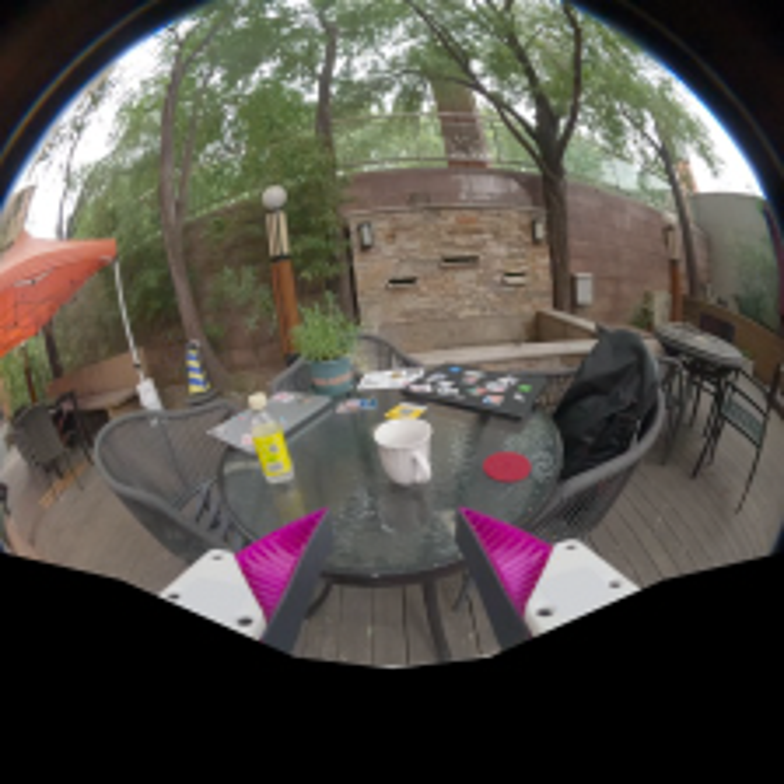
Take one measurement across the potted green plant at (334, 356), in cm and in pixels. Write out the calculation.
True span ~ 26.2 cm
Edge pixels: (312, 311), (349, 386)
Span in pixels = sqrt((349 - 312)**2 + (386 - 311)**2) = 84 px
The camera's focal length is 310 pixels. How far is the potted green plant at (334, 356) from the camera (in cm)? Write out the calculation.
Distance from the camera = focal length * true span / span in pixels = 310 * 26.2 / 84 = 96.7 cm
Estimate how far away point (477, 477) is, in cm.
51.1
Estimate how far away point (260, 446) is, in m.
0.507
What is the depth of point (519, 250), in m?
3.479
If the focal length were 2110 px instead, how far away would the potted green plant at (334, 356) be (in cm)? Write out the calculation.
Distance from the camera = focal length * true span / span in pixels = 2110 * 26.2 / 84 = 658.1 cm
